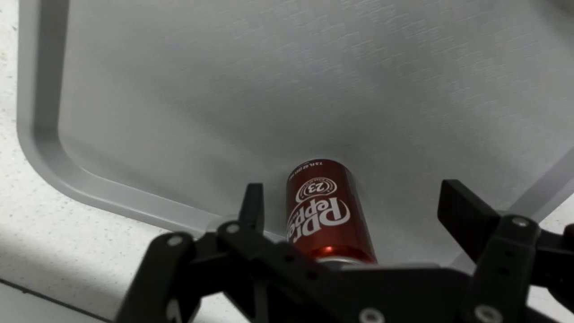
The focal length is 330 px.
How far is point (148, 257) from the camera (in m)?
0.10
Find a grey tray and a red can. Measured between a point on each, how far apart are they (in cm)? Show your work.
Grey tray: pixel (186, 95), depth ≈ 23.9 cm
Red can: pixel (328, 232), depth ≈ 19.2 cm
Difference in the image plane ≈ 13.3 cm
Depth difference = 23.9 − 19.2 = 4.7 cm
Straight-line distance = √(difference in the image plane² + depth difference²) = √(13.3² + 4.7²) = 14.1 cm
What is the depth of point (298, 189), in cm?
23.8
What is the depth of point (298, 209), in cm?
22.1
